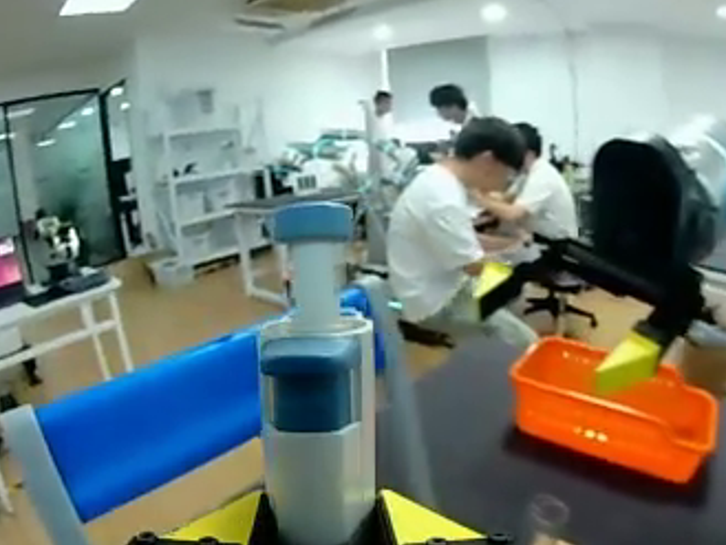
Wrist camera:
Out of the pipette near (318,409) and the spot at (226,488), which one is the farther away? the spot at (226,488)
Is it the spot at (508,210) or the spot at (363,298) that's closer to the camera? the spot at (363,298)
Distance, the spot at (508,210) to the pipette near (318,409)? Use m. 2.55 metres
